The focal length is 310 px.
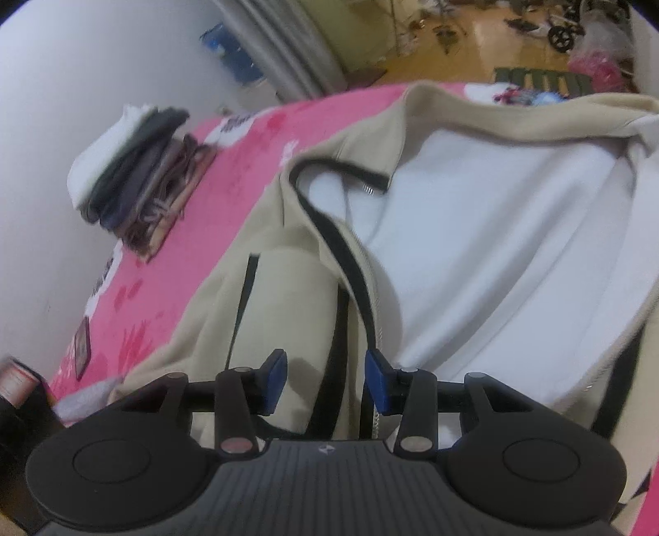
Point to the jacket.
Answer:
(288,288)

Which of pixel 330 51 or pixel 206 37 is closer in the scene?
pixel 206 37

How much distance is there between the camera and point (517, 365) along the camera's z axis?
0.466 ft

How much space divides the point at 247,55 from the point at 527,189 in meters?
1.378

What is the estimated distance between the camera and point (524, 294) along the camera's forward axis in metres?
0.162

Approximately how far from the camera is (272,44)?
3.406 ft

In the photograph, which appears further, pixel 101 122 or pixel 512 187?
pixel 101 122

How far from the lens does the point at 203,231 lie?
1.361 feet

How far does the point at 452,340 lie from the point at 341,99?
388 millimetres

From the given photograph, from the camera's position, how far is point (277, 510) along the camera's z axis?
0.130 ft

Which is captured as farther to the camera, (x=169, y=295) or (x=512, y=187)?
(x=169, y=295)

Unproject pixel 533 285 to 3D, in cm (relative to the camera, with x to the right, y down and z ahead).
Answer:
(12.6, 0.0, 16.0)

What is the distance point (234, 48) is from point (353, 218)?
132.4cm

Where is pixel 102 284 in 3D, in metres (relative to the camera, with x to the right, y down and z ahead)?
(-0.503, -0.004, 0.549)

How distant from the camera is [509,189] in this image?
20.0 cm

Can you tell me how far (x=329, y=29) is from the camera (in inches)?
45.66

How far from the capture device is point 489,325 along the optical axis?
169 millimetres

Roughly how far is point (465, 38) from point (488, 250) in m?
1.840
